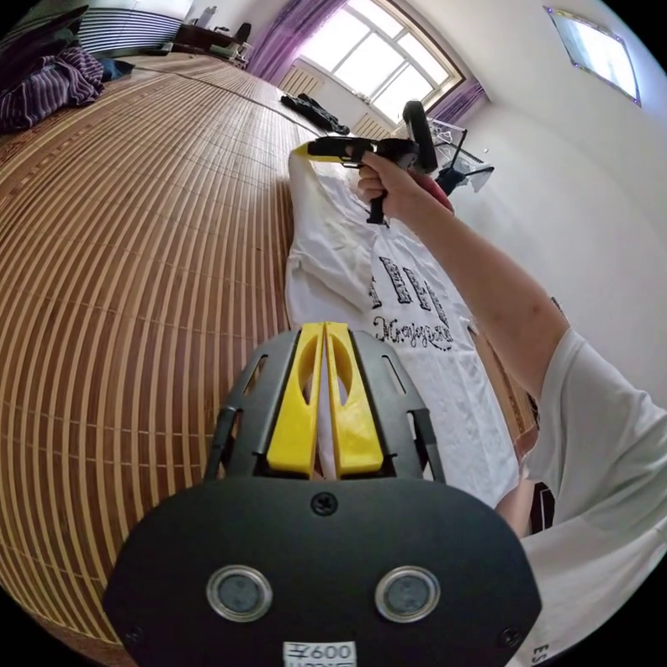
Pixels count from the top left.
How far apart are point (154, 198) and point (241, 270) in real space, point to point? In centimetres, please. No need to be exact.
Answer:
21
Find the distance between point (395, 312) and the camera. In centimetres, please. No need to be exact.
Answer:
61
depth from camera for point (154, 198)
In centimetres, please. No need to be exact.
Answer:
29
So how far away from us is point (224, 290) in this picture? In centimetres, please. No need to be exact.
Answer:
33
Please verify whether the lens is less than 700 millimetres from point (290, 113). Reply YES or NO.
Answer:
NO
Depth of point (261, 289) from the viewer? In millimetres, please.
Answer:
376
